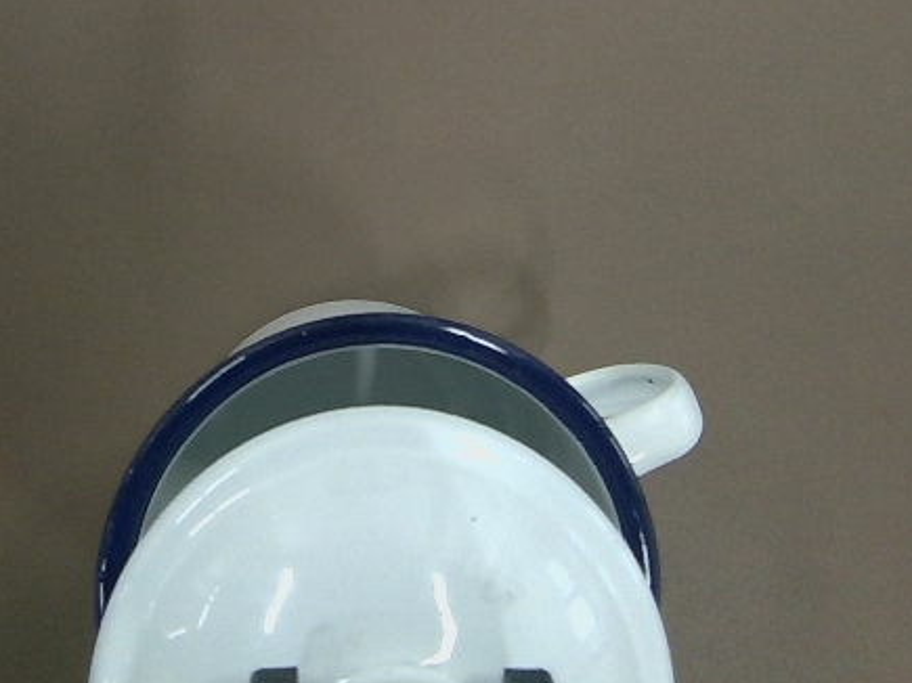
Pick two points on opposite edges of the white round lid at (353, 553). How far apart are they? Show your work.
True size ≈ 8.6 cm
Edges: (133, 553), (630, 553)
Size in the image = 630 − 133 = 497 px
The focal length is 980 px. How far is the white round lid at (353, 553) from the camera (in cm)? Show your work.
Distance = focal length × true size ÷ size in the image = 980 × 8.6 ÷ 497 = 17.0 cm
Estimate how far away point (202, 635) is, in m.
0.16
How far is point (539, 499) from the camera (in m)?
0.17
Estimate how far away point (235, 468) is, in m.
0.17
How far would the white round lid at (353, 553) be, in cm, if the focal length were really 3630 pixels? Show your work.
Distance = focal length × true size ÷ size in the image = 3630 × 8.6 ÷ 497 = 62.8 cm
